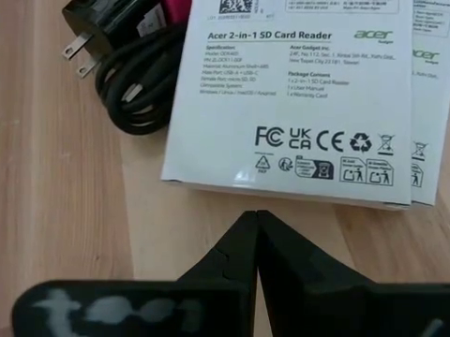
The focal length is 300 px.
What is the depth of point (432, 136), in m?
0.114
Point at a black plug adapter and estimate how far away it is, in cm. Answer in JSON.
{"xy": [108, 22], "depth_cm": 13.6}
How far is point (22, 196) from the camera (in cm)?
13.8
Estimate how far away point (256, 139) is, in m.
0.105
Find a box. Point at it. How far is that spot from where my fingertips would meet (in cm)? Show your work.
Where the fingertips would meet: at (259, 224), depth: about 11.0 cm
Box: at (291, 125), depth: about 10.4 cm
Ahead = object depth - fingertip depth = 10.4 - 11.0 = -0.6 cm
Right of the fingertips: about 1.0 cm
Down from the fingertips: about -3.5 cm
Distance = sqrt(ahead^2 + right^2 + down^2) = sqrt((-0.6)^2 + 1.0^2 + (-3.5)^2) = 3.7 cm
